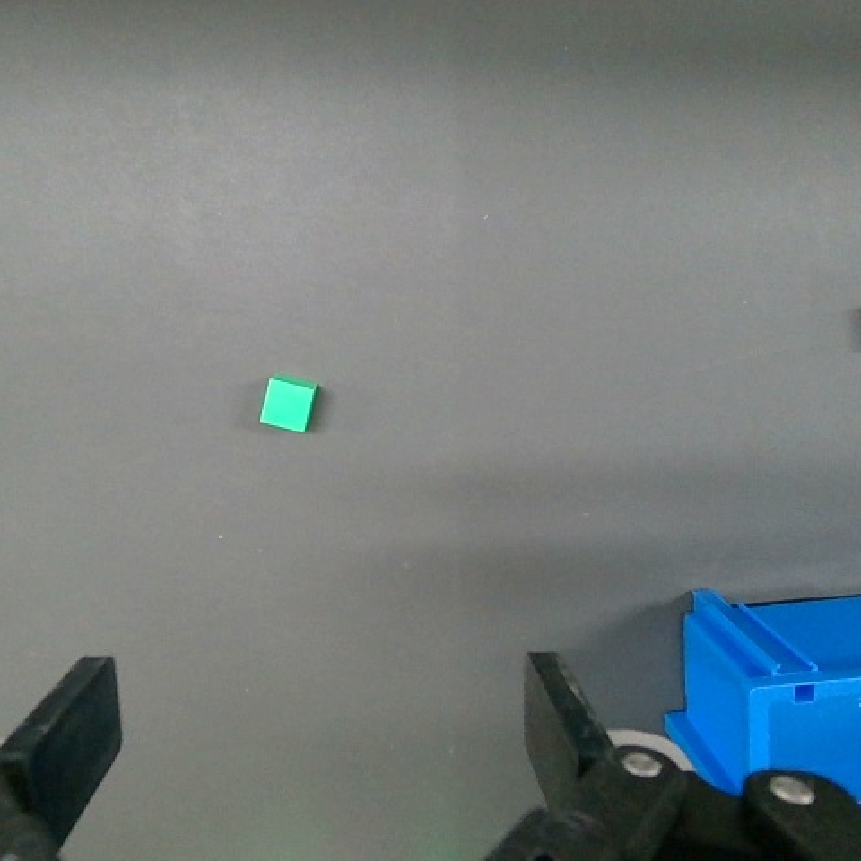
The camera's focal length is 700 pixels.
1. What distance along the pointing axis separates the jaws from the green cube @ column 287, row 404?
38.1cm.
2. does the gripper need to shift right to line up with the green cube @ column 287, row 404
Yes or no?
No.
